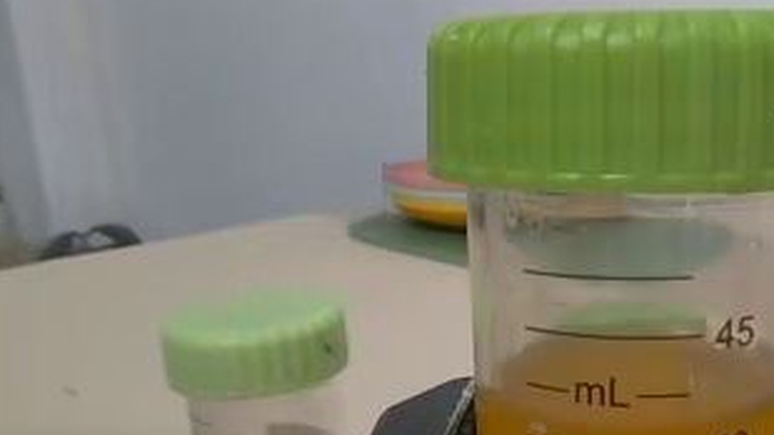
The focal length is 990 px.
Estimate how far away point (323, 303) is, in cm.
19.9
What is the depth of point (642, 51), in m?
0.07
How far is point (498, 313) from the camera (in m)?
0.08
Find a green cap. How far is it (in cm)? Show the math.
Location: (710, 98)
Edges: (644, 13), (644, 191)
Size in the image = 191 - 13 = 178 px
Physical size ≈ 1.2 cm
Distance from the camera = focal length · physical size / size in the image = 990 · 1.2 / 178 = 6.7 cm
